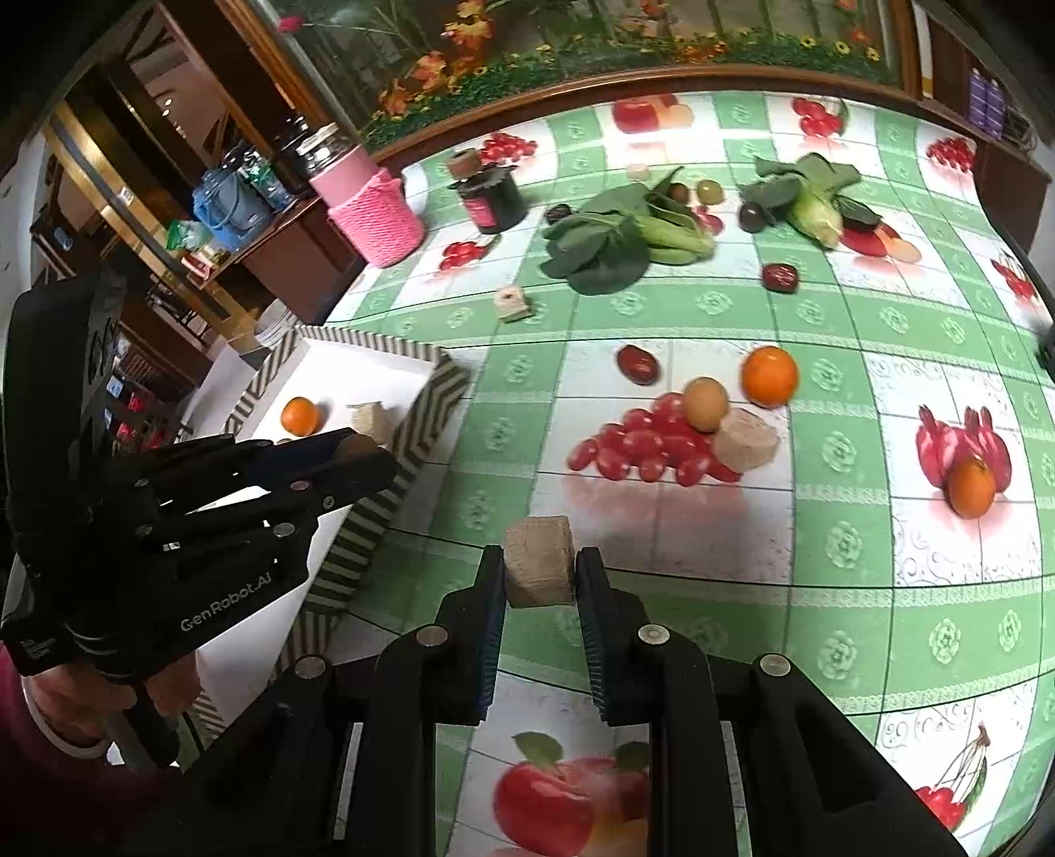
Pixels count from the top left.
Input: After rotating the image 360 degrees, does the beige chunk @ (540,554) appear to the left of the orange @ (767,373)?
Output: yes
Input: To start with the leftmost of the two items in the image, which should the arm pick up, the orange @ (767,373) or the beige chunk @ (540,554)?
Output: the beige chunk
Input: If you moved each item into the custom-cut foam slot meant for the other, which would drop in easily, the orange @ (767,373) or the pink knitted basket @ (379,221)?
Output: the orange
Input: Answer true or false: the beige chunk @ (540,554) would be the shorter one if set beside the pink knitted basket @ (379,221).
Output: true
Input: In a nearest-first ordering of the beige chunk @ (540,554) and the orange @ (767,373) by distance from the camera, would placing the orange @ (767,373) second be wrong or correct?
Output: correct
